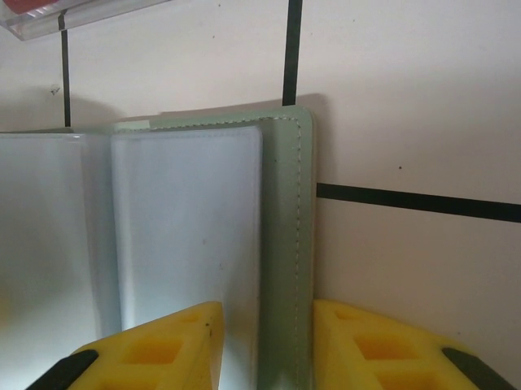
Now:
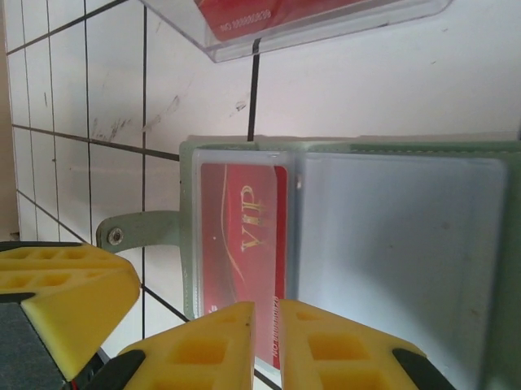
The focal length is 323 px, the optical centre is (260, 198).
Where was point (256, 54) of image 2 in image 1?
[63, 30]
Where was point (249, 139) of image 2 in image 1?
[66, 124]
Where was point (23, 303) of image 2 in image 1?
out of view
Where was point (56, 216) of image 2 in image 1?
out of view
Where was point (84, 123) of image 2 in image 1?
out of view
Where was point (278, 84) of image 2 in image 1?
[87, 63]
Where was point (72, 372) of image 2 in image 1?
out of view
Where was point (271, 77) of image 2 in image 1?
[80, 56]
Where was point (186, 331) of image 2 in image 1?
on the gripper
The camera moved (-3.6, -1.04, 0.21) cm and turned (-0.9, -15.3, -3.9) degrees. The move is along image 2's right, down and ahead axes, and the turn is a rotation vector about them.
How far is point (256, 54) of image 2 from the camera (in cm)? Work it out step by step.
In image 1: (63, 30)
Lens distortion: small
With the camera's turn undone = (63, 30) rotated by (0.9, 15.3, 3.9) degrees = (176, 33)
Disparity in x = 176 − 256 = -80 px
Pixels from centre = 176 − 260 = -84 px
Depth = (focal length × move right − pixels from centre × move ahead) / disparity = (323 × (-3.6) − (-84) × 0.21) / (-80) = (-1162.8 − (-17.64)) / (-80) = -1145.16 / (-80) = 14.3 cm
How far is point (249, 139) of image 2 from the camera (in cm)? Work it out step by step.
In image 1: (66, 124)
Lens distortion: small
With the camera's turn undone = (66, 124) rotated by (0.9, 15.3, 3.9) degrees = (174, 118)
Disparity in x = 174 − 249 = -75 px
Pixels from centre = 174 − 260 = -86 px
Depth = (focal length × move right − pixels from centre × move ahead) / disparity = (323 × (-3.6) − (-86) × 0.21) / (-75) = (-1162.8 − (-18.06)) / (-75) = -1144.74 / (-75) = 15.3 cm
